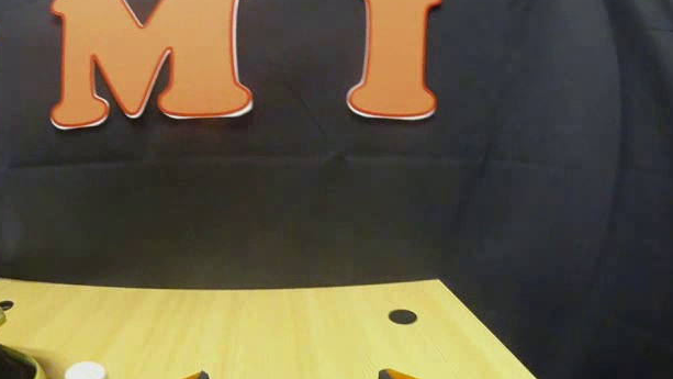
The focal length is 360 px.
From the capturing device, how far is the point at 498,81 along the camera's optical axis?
2.014 feet

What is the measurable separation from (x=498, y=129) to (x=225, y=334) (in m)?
0.660

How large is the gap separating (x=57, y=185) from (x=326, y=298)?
1.907ft

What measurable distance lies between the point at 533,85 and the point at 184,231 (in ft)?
2.520

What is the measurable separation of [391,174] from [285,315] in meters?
0.342

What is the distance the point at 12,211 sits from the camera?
502 mm

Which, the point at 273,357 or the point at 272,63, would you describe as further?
the point at 272,63

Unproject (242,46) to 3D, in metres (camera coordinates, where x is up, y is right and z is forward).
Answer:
(0.267, -0.143, 0.516)

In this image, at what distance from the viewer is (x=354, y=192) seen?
632mm

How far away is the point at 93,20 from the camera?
1.435 feet

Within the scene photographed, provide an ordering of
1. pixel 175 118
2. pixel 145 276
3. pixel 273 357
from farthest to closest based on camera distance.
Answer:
pixel 145 276
pixel 175 118
pixel 273 357

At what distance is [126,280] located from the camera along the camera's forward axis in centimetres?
60.5

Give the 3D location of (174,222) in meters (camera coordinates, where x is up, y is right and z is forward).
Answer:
(-0.064, -0.293, 0.588)

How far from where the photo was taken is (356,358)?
464mm

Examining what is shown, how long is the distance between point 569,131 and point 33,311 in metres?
1.178

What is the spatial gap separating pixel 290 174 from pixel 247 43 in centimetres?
26.2

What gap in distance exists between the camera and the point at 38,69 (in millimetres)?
437

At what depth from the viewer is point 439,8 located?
55.4 centimetres

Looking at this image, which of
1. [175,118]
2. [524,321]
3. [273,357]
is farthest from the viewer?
[524,321]

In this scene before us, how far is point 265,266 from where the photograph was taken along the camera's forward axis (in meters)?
0.649

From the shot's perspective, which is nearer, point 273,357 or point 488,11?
point 273,357

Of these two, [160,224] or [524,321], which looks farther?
[524,321]

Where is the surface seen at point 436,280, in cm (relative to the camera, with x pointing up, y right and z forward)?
(-21.7, 22.1, 71.9)
